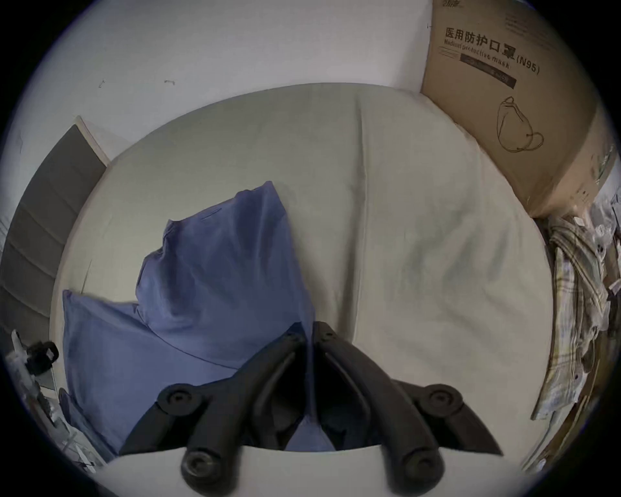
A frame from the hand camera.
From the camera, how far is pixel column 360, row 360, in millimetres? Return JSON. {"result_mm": 68}
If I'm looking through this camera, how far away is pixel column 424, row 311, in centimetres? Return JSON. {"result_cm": 13.8}
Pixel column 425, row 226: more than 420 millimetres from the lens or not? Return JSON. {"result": false}
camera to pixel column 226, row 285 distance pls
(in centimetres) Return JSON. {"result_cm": 15.9}
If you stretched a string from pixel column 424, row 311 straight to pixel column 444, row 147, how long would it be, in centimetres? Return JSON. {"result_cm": 30.9}
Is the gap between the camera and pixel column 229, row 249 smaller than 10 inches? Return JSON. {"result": true}
